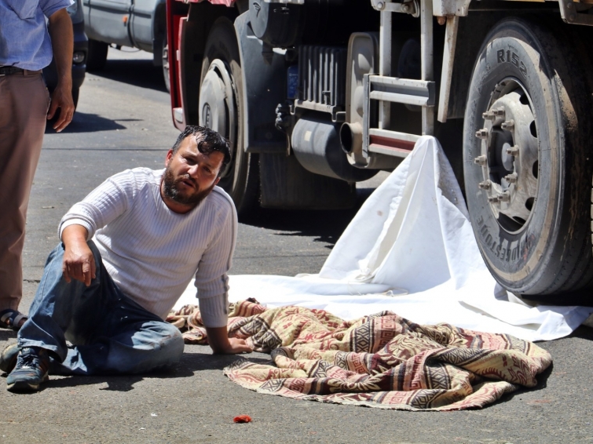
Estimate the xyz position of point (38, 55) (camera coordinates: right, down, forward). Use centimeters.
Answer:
(-112, -72, 981)

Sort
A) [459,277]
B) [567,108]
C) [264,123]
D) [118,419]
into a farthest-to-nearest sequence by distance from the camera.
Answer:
[264,123], [459,277], [567,108], [118,419]

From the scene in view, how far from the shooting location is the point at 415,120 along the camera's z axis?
1257 cm

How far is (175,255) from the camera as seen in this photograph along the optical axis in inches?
346

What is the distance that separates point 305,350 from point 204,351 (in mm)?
602

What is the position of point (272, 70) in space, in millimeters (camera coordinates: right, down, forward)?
(-156, -969, 14508)

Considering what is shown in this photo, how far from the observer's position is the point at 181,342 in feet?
28.1

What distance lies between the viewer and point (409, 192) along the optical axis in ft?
37.9

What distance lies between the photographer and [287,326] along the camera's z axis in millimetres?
9703

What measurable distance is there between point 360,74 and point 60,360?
4731mm

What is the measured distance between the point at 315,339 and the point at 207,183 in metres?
1.08

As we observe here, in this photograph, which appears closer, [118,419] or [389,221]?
[118,419]

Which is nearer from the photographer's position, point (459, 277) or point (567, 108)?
point (567, 108)

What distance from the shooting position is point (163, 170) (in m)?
8.98

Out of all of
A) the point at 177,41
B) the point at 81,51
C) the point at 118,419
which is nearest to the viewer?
the point at 118,419

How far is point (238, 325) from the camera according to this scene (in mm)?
9907

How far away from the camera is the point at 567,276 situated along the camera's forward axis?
31.0ft

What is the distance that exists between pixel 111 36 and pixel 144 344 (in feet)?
75.8

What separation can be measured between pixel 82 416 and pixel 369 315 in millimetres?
2323

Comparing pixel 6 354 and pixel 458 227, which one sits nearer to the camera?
pixel 6 354

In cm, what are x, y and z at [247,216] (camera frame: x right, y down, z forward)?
(-35, -4, 1588)

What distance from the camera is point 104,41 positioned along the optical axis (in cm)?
3319

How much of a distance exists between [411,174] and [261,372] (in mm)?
3272
